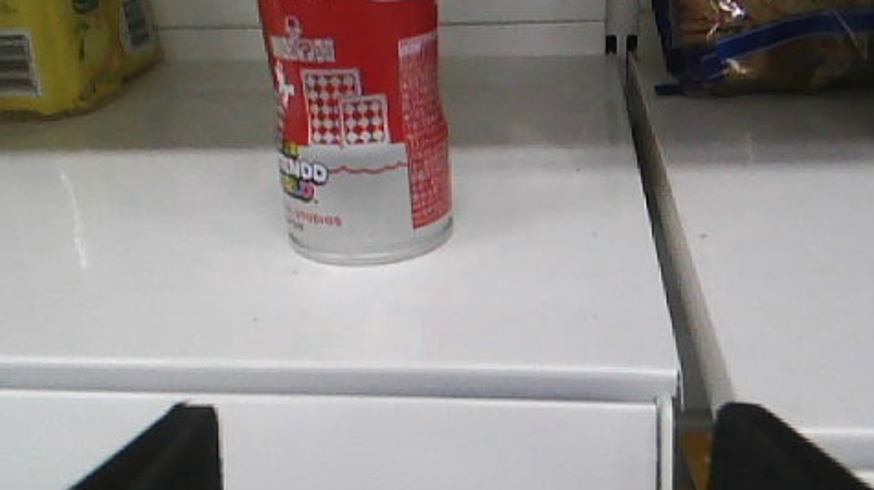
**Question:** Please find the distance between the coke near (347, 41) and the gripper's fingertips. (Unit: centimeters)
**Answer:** 15.1 cm

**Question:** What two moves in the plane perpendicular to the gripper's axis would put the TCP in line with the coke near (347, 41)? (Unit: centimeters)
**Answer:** left: 3.0 cm and up: 3.4 cm

